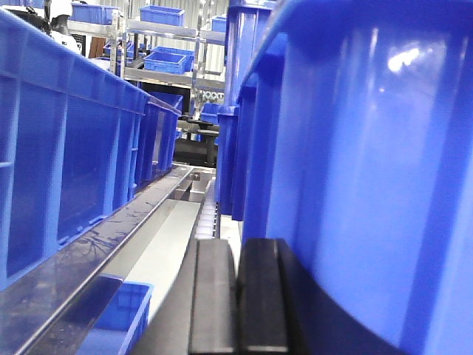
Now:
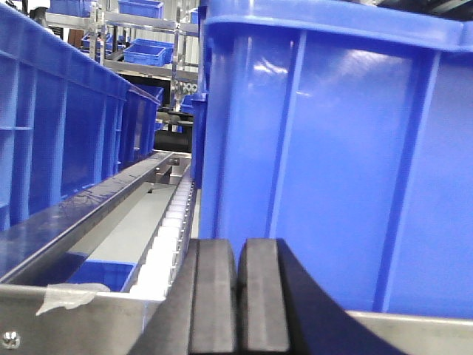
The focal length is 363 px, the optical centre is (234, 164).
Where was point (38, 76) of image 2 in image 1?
[23, 91]
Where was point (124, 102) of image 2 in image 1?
[142, 116]
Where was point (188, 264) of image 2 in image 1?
on the gripper
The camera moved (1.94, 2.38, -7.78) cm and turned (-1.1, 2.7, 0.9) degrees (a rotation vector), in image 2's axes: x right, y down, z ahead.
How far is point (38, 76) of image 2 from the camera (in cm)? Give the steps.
Same point in image 1: (23, 91)
Lens distortion: small
With the camera's turn undone = (23, 91) rotated by (1.1, -2.7, -0.9) degrees = (-3, 85)
Shift in x = -3 - 38 = -41 px
Pixels from centre = -3 - 234 = -237 px
Depth = (focal length · move right - pixels from centre · move ahead) / shift = (363 · 1.94 - (-237) · (-7.78)) / (-41) = (704.22 - 1843.86) / (-41) = -1139.64 / (-41) = 27.8 cm
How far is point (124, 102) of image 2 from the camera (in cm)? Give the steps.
Same point in image 1: (142, 116)
Lens distortion: small
With the camera's turn undone = (142, 116) rotated by (1.1, -2.7, -0.9) degrees = (122, 110)
Shift in y = 110 - 102 = 8 px, too small to triangulate
Depth by eye ≈ 60.5 cm
